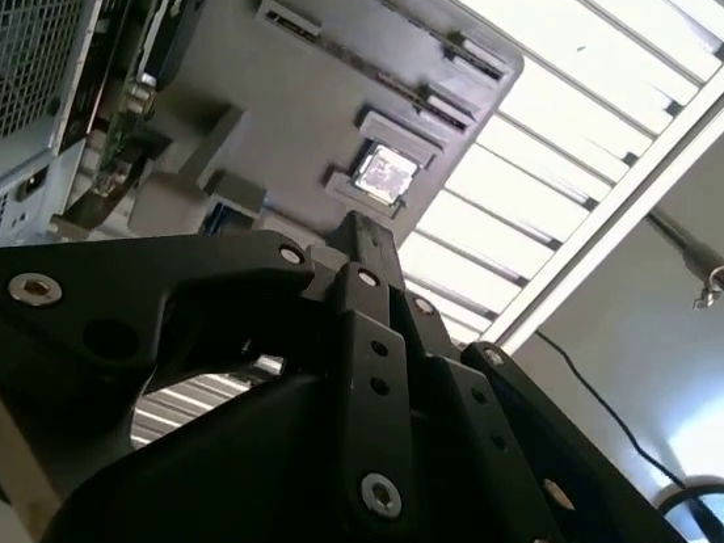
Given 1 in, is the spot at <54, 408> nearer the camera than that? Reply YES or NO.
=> NO.
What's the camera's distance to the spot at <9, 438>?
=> Roughly 6.4 cm from the viewpoint.
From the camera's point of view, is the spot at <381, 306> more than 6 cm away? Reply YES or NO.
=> YES.
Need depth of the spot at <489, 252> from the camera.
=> The camera is 40.4 cm from the spot at <489, 252>.
